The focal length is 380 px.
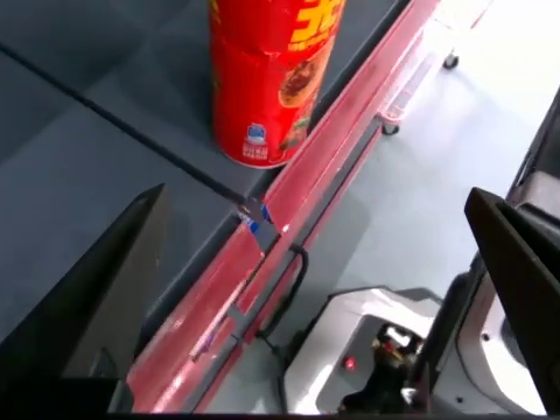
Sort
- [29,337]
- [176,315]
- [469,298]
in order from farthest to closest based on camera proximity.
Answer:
1. [469,298]
2. [176,315]
3. [29,337]

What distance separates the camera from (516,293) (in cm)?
9.5

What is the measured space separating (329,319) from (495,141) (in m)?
1.151

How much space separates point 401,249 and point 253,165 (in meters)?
1.151

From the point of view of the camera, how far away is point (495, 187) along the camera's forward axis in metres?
1.486

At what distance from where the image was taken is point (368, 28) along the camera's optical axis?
13.06 inches

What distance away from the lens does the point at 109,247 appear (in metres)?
0.096

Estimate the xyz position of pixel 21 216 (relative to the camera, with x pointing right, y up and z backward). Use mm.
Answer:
(-151, -4, -228)

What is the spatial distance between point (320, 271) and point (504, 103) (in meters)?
1.218

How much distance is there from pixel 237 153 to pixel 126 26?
0.467 feet

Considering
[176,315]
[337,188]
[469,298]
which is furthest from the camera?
[337,188]

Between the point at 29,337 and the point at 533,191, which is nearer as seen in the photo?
the point at 29,337

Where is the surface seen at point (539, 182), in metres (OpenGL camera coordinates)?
(0.293, 0.031, -0.422)

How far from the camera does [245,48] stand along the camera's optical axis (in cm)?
17.6

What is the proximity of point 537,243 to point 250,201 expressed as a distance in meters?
0.180

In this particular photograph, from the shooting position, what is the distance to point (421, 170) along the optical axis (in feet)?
4.772

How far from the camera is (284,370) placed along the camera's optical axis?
0.906 m

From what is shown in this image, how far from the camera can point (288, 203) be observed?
0.280 m

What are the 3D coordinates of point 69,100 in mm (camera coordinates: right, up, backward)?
(-142, 73, -264)

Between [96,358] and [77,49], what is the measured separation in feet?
0.891

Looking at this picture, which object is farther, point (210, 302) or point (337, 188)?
point (337, 188)

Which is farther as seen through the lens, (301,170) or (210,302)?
(301,170)

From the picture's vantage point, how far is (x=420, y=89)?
161.2cm
